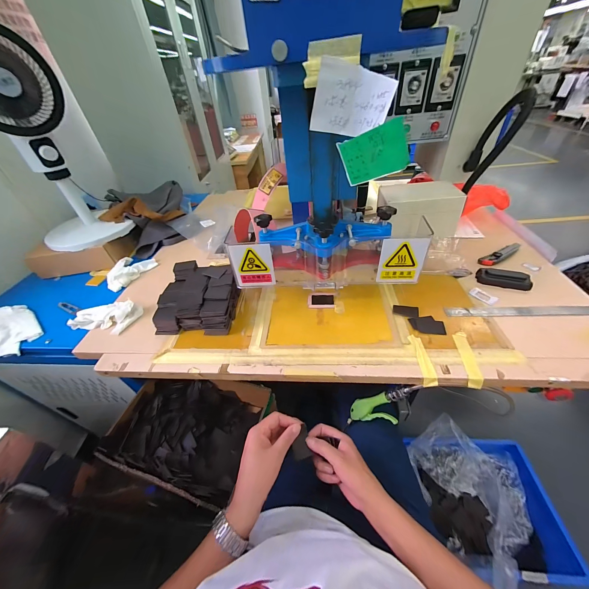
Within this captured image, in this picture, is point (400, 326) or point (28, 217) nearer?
point (400, 326)

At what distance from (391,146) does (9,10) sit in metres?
1.56

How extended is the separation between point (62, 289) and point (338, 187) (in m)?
0.87

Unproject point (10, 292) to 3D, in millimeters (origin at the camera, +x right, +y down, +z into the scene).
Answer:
(-880, -6, 765)

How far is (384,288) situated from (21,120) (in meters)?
1.06

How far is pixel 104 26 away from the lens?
95.1 cm

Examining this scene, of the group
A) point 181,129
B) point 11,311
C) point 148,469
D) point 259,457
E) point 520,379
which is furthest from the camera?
point 181,129

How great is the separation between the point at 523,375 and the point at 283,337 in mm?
454

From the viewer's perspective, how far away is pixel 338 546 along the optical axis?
1.052 feet

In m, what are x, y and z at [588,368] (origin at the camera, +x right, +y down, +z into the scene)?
(0.531, 0.133, 0.446)

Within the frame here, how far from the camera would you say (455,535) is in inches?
31.06

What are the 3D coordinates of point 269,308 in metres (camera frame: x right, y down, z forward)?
(-0.064, 0.035, 0.621)

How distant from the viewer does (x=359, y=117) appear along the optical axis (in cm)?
32.8

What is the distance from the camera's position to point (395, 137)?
0.33 metres

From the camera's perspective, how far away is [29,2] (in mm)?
882

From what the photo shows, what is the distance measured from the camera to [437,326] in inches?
21.21

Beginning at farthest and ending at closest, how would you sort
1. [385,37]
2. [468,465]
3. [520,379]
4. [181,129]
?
1. [181,129]
2. [468,465]
3. [520,379]
4. [385,37]

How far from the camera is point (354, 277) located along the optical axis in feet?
1.89

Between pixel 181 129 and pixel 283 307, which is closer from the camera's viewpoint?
pixel 283 307

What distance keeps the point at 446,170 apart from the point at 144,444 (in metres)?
0.99

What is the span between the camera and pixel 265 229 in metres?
0.52

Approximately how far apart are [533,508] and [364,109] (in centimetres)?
123.7

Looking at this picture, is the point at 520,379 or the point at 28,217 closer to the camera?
the point at 520,379
